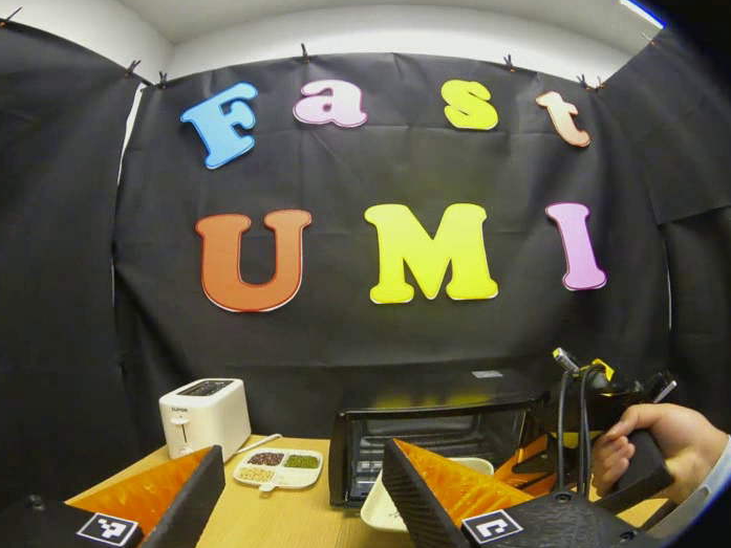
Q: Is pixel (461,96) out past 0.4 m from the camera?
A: Yes
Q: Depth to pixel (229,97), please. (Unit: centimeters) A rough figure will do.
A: 88 cm
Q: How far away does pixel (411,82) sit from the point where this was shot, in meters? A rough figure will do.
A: 0.92 m
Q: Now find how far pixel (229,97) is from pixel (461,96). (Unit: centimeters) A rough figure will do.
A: 74 cm
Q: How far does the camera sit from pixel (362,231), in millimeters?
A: 835 mm
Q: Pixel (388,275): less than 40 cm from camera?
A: No
